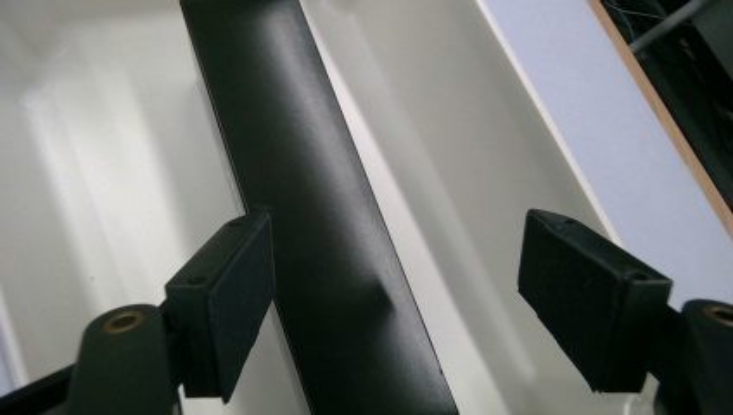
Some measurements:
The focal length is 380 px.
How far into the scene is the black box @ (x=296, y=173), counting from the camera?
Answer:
Roughly 5.5 inches.
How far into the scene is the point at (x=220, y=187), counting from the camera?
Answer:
Roughly 7.3 inches.
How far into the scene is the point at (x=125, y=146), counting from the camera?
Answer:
Roughly 6.9 inches.
